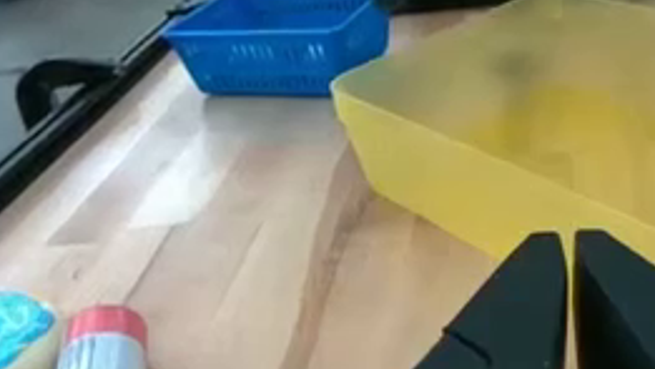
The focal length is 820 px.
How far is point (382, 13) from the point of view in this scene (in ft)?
2.051

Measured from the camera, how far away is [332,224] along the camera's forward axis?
0.463 m

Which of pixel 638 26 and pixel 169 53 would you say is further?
pixel 169 53

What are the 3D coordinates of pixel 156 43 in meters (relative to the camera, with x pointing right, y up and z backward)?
(-0.145, 0.125, -0.751)

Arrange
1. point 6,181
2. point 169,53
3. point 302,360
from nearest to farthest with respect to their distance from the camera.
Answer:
1. point 302,360
2. point 6,181
3. point 169,53

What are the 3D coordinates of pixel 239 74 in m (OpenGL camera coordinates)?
(-0.063, 0.084, -0.631)

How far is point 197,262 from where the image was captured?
46.2 cm

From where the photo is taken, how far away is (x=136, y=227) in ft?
1.669

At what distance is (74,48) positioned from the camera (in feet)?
11.026

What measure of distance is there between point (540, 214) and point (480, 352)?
0.275 meters

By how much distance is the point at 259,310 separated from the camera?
411mm

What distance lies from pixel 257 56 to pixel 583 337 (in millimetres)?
539

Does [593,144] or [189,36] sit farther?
[189,36]

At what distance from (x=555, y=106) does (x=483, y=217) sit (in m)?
0.173

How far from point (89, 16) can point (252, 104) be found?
10.632ft

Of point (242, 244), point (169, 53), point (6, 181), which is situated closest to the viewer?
point (242, 244)

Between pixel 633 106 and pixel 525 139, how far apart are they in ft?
0.245

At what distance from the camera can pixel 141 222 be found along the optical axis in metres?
0.510

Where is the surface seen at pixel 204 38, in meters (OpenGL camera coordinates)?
(-0.087, 0.108, -0.622)

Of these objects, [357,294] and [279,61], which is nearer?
[357,294]

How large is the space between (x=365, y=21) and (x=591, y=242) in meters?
0.520

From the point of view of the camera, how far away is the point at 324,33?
57.4cm

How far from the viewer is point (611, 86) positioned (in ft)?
1.657
